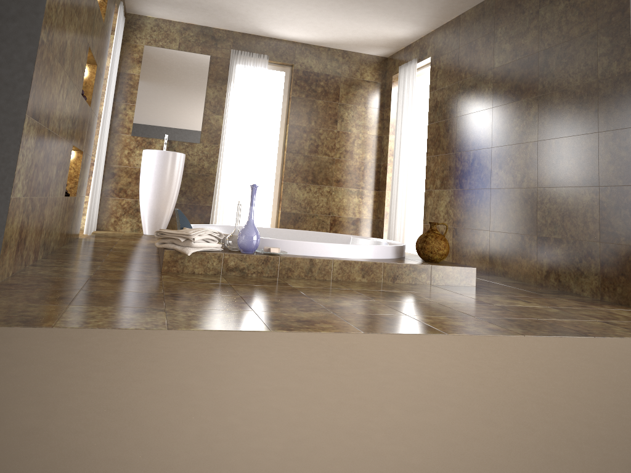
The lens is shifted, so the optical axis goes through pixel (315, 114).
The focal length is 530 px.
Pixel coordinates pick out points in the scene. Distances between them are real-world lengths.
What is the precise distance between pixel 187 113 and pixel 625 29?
4542 millimetres

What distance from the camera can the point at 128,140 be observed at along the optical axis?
6.04 metres

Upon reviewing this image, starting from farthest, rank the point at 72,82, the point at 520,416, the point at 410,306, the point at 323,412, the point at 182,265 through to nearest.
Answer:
1. the point at 72,82
2. the point at 182,265
3. the point at 410,306
4. the point at 520,416
5. the point at 323,412

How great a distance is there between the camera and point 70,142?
11.7ft

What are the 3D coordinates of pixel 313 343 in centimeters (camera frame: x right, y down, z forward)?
(0, 72, 166)

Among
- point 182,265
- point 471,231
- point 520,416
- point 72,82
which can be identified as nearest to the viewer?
point 520,416

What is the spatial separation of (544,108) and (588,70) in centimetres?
48

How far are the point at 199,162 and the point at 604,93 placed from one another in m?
4.30

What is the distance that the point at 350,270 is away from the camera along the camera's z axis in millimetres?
3265

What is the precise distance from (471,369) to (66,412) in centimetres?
106

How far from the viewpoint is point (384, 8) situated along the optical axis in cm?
548

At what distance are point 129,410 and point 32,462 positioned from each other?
238 millimetres

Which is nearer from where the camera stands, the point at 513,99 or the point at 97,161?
the point at 513,99

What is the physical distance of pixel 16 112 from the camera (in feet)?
7.55

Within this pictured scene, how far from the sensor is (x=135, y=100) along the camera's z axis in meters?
6.13

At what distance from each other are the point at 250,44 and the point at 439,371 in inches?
217

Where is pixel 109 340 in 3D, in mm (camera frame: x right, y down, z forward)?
(-583, 642, 1511)

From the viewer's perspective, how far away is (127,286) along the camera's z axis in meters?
2.40

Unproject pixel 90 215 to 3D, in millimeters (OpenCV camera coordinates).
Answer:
(-2041, 923, 4826)

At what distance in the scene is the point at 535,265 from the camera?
12.9 ft

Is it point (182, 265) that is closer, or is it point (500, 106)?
point (182, 265)

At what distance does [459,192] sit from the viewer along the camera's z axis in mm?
5047

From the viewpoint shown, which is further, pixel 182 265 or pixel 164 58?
pixel 164 58
